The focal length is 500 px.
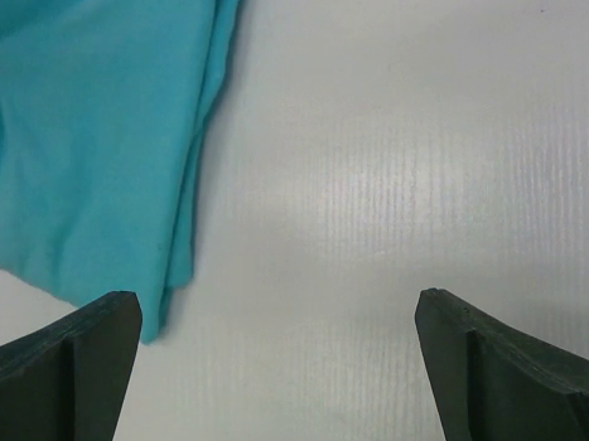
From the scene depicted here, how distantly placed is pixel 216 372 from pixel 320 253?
0.091m

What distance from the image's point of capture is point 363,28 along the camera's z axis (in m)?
0.229

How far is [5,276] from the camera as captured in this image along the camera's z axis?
0.384m

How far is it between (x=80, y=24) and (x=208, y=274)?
0.172 m

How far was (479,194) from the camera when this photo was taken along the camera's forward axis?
0.197 meters

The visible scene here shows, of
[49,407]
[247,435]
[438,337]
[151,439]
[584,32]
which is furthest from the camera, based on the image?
[151,439]

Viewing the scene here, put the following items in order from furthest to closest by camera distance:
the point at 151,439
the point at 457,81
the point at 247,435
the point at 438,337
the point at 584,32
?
the point at 151,439
the point at 247,435
the point at 457,81
the point at 584,32
the point at 438,337

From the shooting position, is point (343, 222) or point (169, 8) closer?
point (343, 222)

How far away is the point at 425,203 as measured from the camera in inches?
8.22

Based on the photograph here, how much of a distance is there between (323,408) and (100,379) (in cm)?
13.6

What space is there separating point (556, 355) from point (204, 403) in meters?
0.217

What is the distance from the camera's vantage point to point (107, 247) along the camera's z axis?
28.9 cm

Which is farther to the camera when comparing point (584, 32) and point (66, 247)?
point (66, 247)

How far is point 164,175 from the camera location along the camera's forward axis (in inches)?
10.55

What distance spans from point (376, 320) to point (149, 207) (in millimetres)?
138

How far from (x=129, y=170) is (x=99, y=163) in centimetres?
2.7

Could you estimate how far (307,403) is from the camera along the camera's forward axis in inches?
9.21

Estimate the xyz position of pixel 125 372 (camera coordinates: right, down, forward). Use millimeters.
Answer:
(-47, 42, 135)

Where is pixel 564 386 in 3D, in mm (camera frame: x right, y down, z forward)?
(41, 25, 74)

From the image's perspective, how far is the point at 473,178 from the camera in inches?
7.82

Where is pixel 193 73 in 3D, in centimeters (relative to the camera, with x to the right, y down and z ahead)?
(-5.2, -7.6, 25.8)

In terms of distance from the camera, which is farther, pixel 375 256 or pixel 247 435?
pixel 247 435

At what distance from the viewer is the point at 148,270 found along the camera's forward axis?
0.270 m
